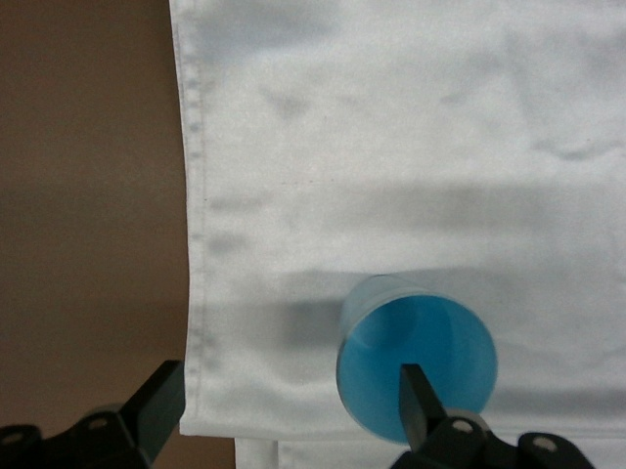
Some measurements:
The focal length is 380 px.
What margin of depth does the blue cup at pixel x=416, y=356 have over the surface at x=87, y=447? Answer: 15.2 cm
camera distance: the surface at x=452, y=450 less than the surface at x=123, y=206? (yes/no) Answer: yes
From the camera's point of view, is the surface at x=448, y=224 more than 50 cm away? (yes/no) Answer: no
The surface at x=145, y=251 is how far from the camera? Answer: 25.0 cm
